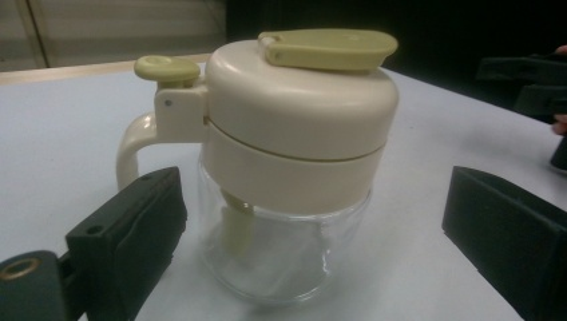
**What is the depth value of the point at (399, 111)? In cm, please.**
About 41.2 cm from the camera.

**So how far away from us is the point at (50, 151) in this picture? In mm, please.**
I'd estimate 224 mm.

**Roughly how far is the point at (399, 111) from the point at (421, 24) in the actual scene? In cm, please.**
That's roughly 49.0 cm.

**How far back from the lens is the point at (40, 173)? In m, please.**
0.204 m or so.

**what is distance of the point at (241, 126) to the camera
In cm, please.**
It's about 9.8 cm away.

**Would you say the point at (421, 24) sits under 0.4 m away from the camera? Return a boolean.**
False

